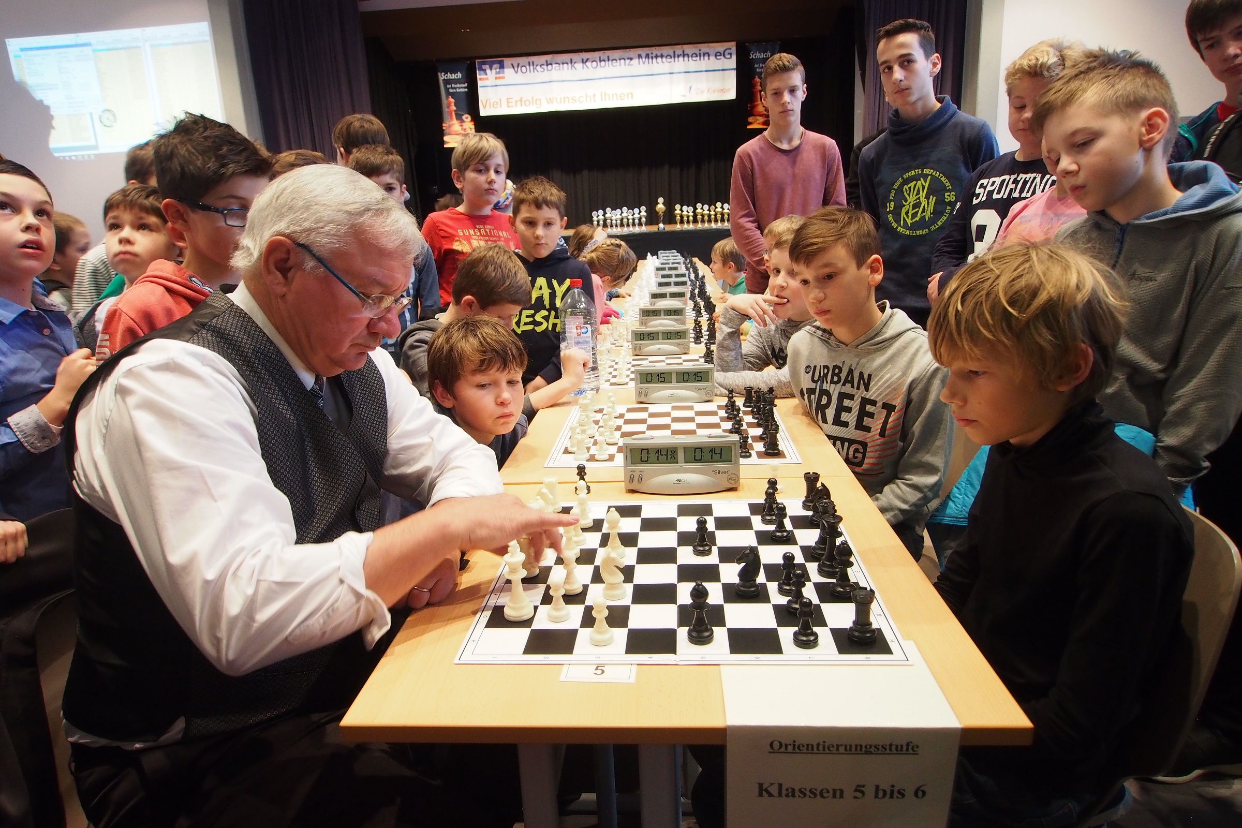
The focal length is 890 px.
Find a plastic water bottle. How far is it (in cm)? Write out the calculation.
Position in the image: (580, 333)
Edges: (570, 279), (591, 394)
Size in the image = √((591 − 570)² + (394 − 279)²) = 117 px
Real size ≈ 29.1 cm
Distance from the camera = focal length × real size ÷ size in the image = 890 × 29.1 ÷ 117 = 221.4 cm
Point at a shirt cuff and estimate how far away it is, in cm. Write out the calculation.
Position in the image: (358, 585)
Edges: (348, 533), (378, 639)
Size in the image = √((378 − 348)² + (639 − 533)²) = 110 px
Real size ≈ 11.6 cm
Distance from the camera = focal length × real size ÷ size in the image = 890 × 11.6 ÷ 110 = 93.9 cm
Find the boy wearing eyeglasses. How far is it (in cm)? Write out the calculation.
Position in the image: (195, 226)
Edges: (101, 360), (233, 129)
Size in the image = √((233 − 101)² + (360 − 129)²) = 266 px
Real size ≈ 40.5 cm
Distance from the camera = focal length × real size ÷ size in the image = 890 × 40.5 ÷ 266 = 135.5 cm
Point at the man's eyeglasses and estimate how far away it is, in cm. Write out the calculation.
Position in the image: (368, 302)
Edges: (293, 242), (399, 313)
Size in the image = √((399 − 293)² + (313 − 242)²) = 128 px
Real size ≈ 15.0 cm
Distance from the camera = focal length × real size ÷ size in the image = 890 × 15.0 ÷ 128 = 104.3 cm
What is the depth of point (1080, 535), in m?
0.957
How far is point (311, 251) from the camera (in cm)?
100.6
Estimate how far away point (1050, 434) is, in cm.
101.3
